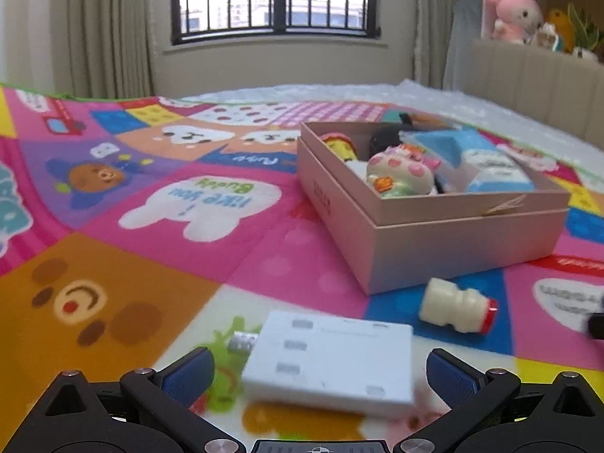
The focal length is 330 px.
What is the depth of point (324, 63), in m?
1.845
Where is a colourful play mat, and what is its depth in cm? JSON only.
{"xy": [96, 297], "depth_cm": 19.9}
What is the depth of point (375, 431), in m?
0.134
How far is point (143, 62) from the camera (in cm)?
137.3
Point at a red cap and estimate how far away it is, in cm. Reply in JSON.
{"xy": [490, 316], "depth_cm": 16.7}
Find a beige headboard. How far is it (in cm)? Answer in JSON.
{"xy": [563, 79], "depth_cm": 85.2}
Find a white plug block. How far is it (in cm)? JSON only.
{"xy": [332, 359], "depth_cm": 14.8}
